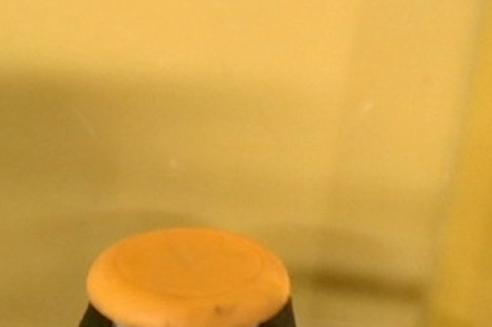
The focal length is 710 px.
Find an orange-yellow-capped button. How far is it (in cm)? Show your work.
Location: (186, 285)
Endpoints: (89, 286), (289, 286)
Size in the image = 289 − 89 = 200 px
Physical size ≈ 3.9 cm
Distance = focal length × physical size ÷ size in the image = 710 × 3.9 ÷ 200 = 13.8 cm
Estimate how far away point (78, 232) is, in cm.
18.9
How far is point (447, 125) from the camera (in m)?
0.182
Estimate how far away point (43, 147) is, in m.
0.185
